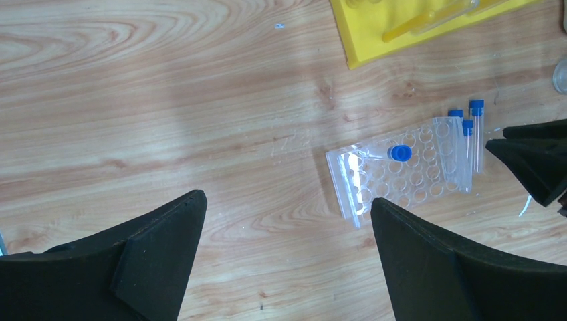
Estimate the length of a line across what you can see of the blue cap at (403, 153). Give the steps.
Actual span ~ 1.6 cm
Endpoints: (390, 153), (411, 153)
Span in the image = 411 - 390 = 21 px
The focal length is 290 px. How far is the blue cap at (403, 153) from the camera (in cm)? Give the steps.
Depth = focal length * actual span / span in the image = 290 * 1.6 / 21 = 22.1 cm
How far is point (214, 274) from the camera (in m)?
0.299
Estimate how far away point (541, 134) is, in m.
0.274
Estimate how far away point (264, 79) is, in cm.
27.9
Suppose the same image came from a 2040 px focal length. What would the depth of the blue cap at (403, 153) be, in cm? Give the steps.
Depth = focal length * actual span / span in the image = 2040 * 1.6 / 21 = 155.4 cm
